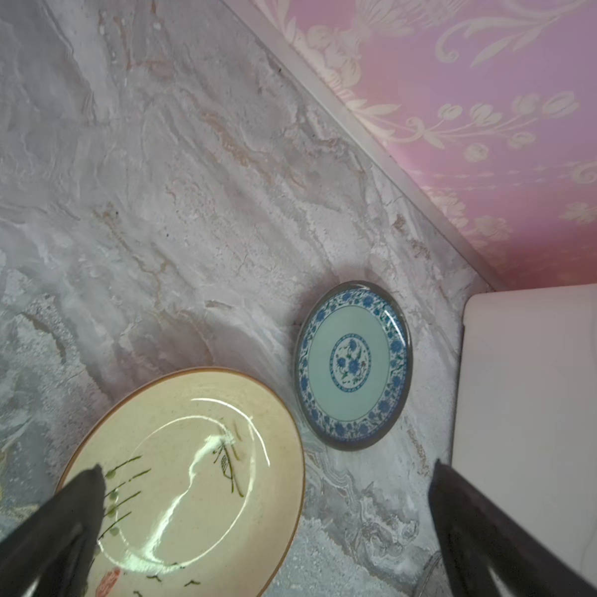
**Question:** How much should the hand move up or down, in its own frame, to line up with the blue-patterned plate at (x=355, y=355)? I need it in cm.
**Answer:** 11.7 cm down.

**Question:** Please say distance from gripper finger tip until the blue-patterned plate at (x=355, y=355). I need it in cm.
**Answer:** Approx. 26.1 cm.

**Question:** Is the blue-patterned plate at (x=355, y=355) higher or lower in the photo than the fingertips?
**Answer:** Higher.

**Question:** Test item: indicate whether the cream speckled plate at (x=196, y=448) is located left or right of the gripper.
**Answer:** Left.

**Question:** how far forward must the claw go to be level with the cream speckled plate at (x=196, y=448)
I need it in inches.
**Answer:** Approx. 4.8 in.

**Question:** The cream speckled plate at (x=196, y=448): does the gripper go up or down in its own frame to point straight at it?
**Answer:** Down.

